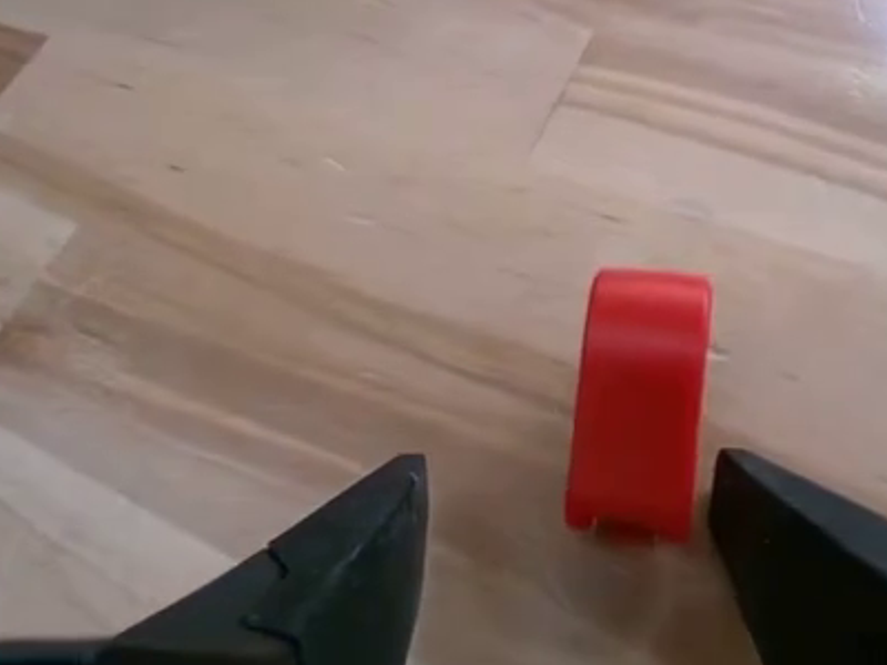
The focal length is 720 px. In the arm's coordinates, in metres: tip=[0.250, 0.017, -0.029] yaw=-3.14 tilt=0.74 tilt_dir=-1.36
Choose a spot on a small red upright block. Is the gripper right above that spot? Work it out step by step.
Small red upright block: pixel (641, 404)
Where the gripper would land: (585, 480)
Gap right in the picture ≈ 0.009 m
Gap up in the picture ≈ 0.006 m
Picture right, in the arm's axes = (cos(yaw), sin(yaw)) = (cos(-3.14), sin(-3.14)) = (-1.000, -0.002)
Picture up, in the arm's axes = (-sin(yaw), cos(yaw)) = (0.002, -1.000)
Move = gap right × picture right + gap up × picture up = 0.009 × (-1.000, -0.002) + 0.006 × (0.002, -1.000) = (-0.009, -0.006) m
Goal = tip + move = (0.250, 0.017) + (-0.009, -0.006) = (0.241, 0.011) m
Length of the move = √((-0.009)² + (-0.006)²) = 0.011 m
Lined up (within 0.02 m)? 0.011 < 0.02, so yes
